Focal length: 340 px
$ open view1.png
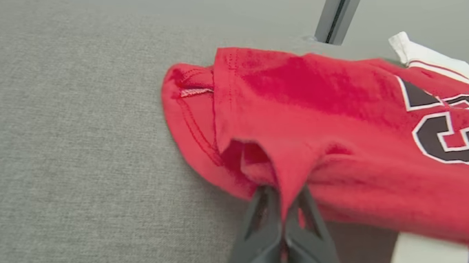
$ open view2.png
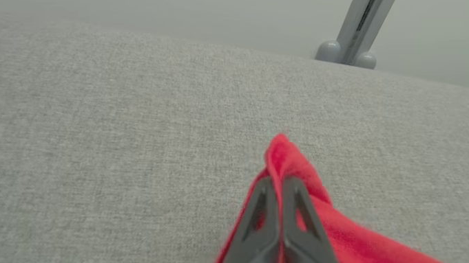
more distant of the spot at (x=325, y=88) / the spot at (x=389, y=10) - The spot at (x=389, y=10)
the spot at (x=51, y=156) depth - 163 mm
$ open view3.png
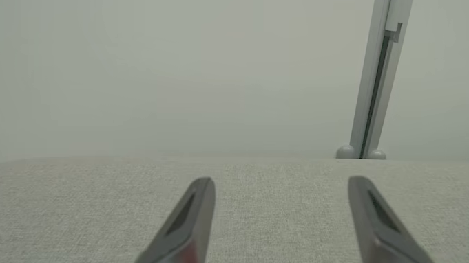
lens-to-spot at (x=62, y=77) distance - 735 mm
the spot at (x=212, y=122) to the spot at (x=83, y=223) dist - 457 mm
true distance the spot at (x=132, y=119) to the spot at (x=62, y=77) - 149 mm
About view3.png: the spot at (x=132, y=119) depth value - 757 mm
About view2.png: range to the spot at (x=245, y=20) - 581 mm
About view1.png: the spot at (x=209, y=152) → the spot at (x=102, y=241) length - 74 mm
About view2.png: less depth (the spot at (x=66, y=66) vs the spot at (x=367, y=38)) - The spot at (x=66, y=66)
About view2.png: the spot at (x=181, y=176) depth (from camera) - 163 mm
